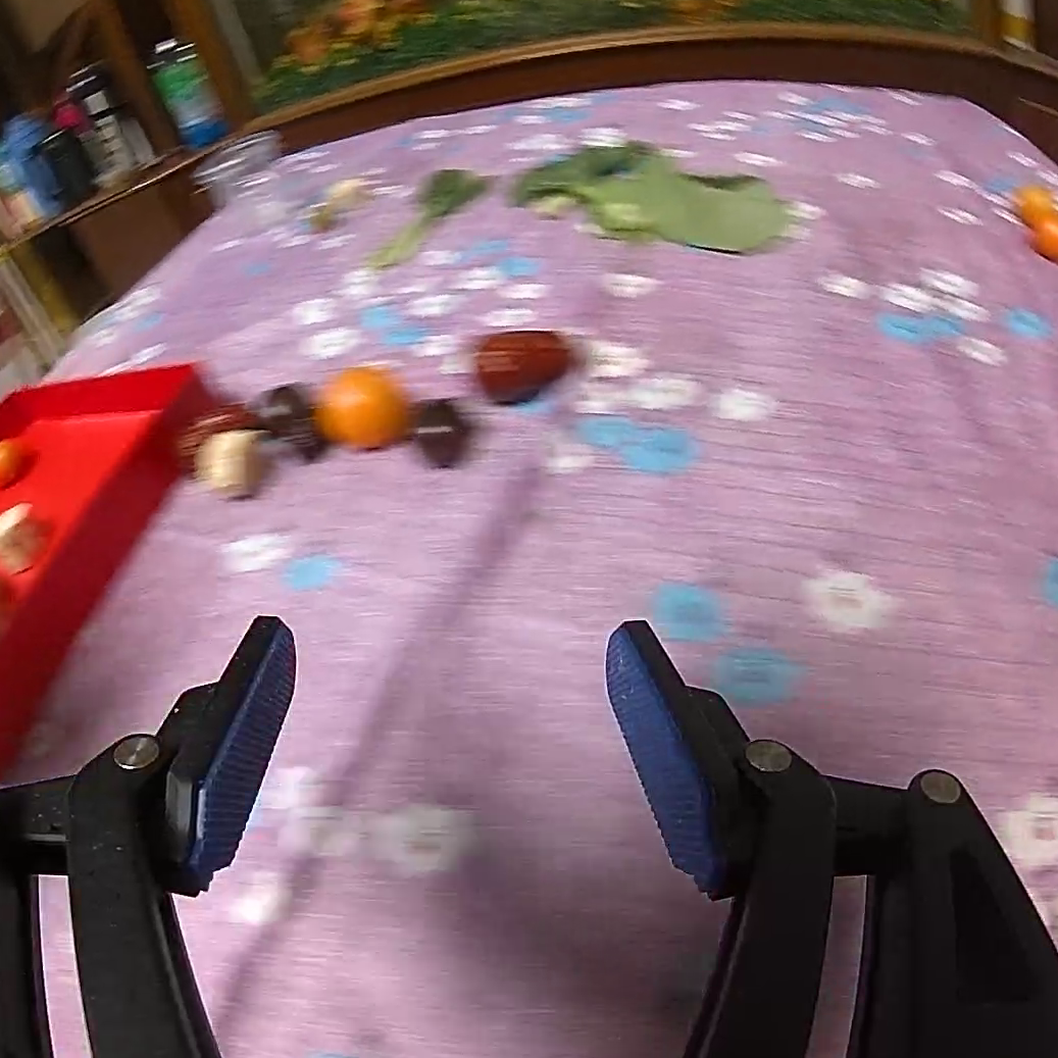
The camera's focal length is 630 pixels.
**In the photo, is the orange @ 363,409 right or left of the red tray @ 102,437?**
right

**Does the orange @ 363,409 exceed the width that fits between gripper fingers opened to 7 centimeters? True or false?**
false

